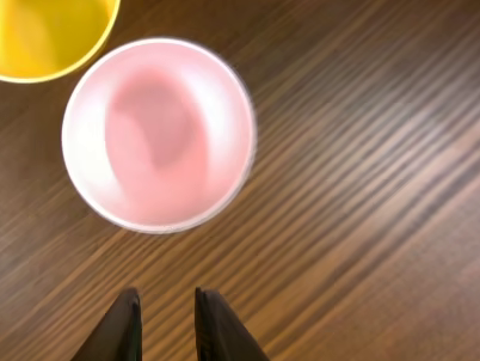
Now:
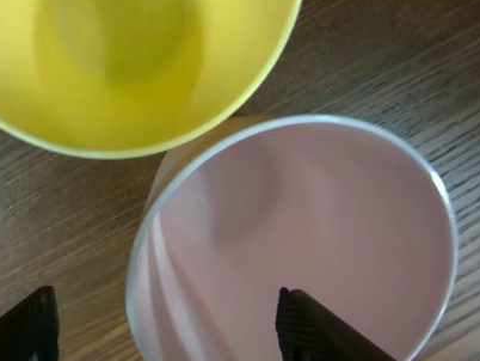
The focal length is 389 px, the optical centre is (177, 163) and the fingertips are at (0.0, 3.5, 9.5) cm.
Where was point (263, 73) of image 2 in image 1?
[117, 6]
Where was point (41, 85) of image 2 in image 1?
[7, 65]
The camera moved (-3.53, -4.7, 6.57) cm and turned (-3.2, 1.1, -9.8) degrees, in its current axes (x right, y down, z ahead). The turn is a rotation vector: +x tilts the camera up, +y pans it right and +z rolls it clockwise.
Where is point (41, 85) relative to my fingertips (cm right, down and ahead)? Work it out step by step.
Match in image 1: (7, 65)
Lens distortion: small
Without the rotation = (7, 65) rotated by (3.2, -1.1, 9.8) degrees = (17, 12)
Shift in y = 12 - 85 = -73 px
Pixels from centre = 12 - 163 = -151 px
Depth = (focal length · move down - pixels from centre · move ahead) / shift = (389 · (-4.7) - (-151) · 6.57) / (-73) = (-1828.3 - (-992.07)) / (-73) = -836.23 / (-73) = 11.5 cm
Right of the camera = (x - centre x) · depth / focal length = (41 - 177) · 11.5 / 389 = -4.0 cm
Down from the camera = (y - centre y) · depth / focal length = (85 - 163) · 11.5 / 389 = -2.3 cm
Offset = (right, down, depth) - fingertips = (-4.0, -2.3, 11.5) - (0.0, 3.5, 9.5) = (-4.0, -5.8, 2.0) cm
Would the fingertips close on that exact spot? no
